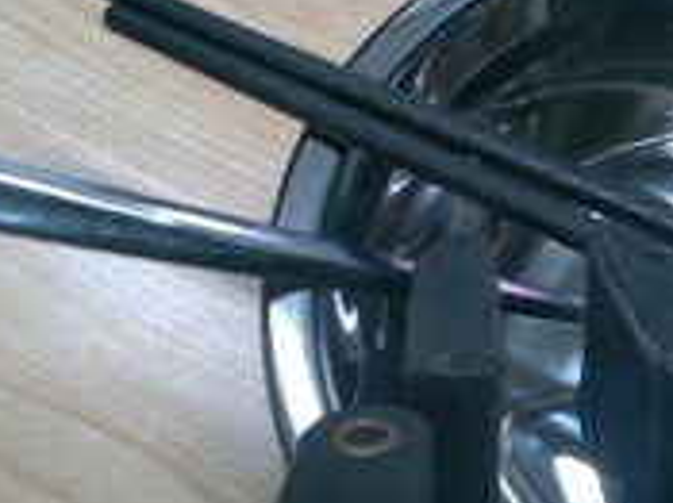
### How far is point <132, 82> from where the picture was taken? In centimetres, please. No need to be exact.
about 20 centimetres

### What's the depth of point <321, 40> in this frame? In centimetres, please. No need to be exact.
about 20 centimetres

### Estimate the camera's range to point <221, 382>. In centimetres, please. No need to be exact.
about 16 centimetres

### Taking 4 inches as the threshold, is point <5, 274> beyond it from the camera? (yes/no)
yes

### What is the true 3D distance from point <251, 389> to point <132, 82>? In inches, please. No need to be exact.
about 3 inches

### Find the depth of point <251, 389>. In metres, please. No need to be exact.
about 0.16 metres

